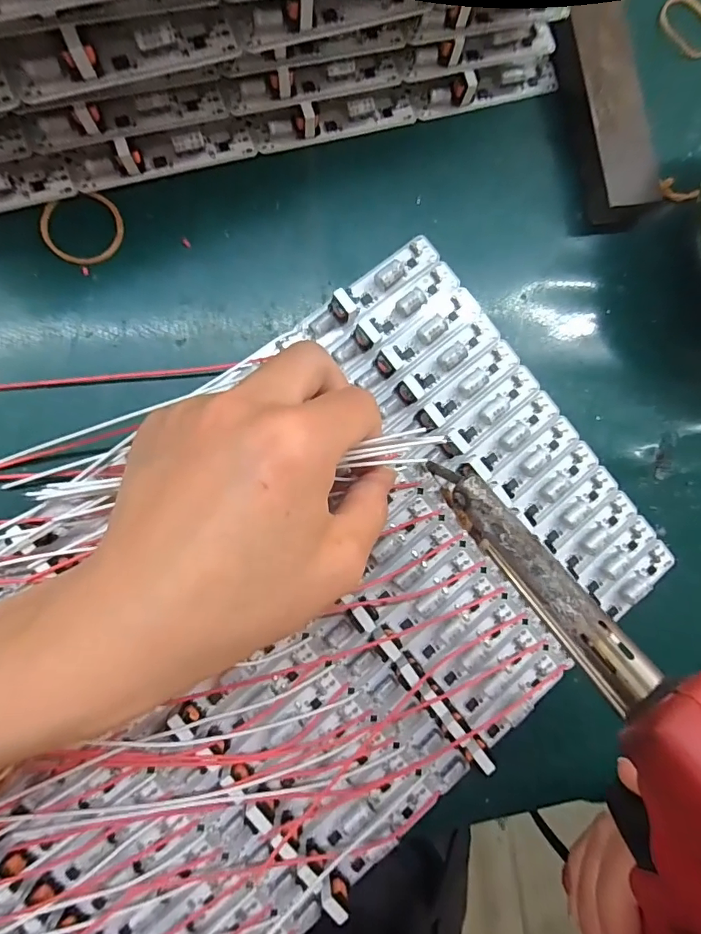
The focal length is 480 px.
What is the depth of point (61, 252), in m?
0.196
